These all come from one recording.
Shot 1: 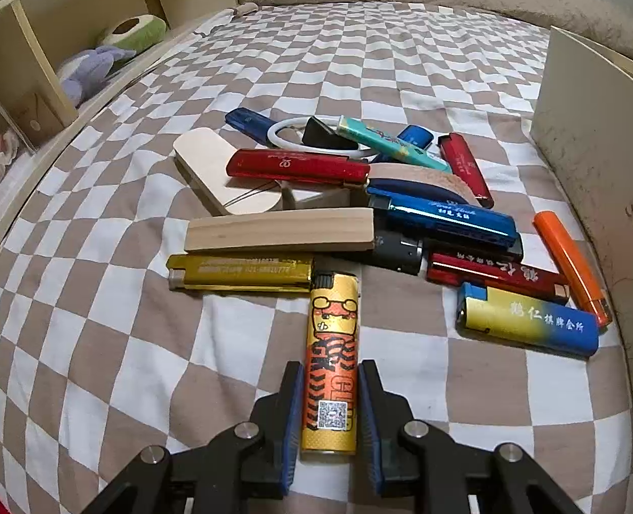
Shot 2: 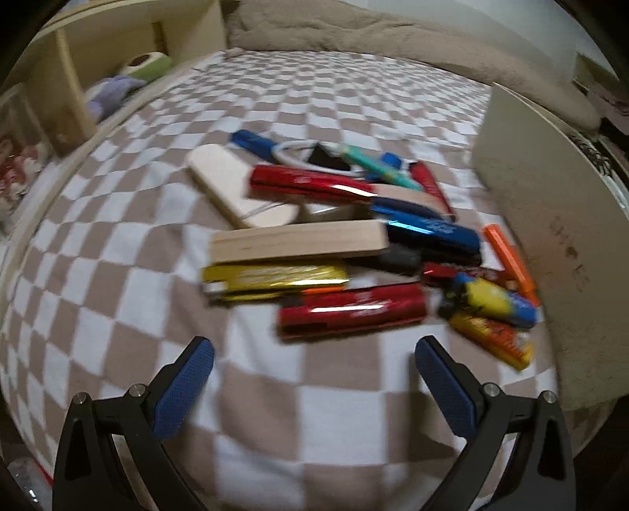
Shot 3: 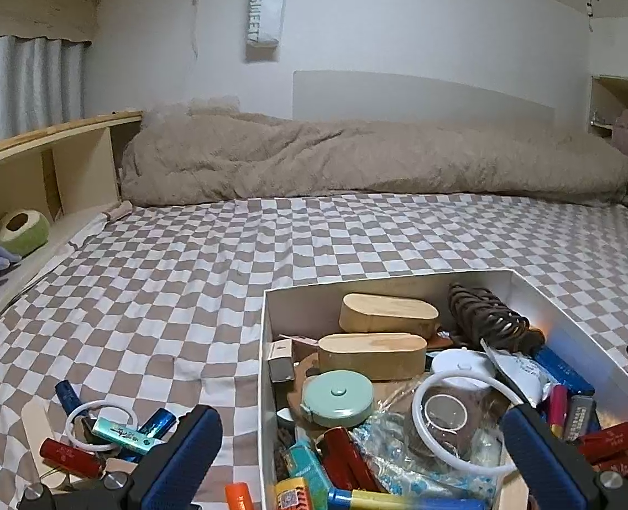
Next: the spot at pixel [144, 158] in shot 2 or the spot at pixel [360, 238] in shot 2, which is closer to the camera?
The spot at pixel [360, 238] in shot 2.
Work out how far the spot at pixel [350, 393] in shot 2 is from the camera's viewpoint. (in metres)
0.102m.
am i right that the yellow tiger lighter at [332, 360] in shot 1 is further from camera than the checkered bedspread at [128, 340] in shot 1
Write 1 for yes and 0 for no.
0
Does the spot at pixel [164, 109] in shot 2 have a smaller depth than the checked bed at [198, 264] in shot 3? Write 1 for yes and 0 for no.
1
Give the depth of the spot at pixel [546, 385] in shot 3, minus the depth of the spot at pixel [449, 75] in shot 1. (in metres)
-0.115m.
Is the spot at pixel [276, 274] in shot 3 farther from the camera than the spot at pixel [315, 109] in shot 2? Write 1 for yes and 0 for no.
1
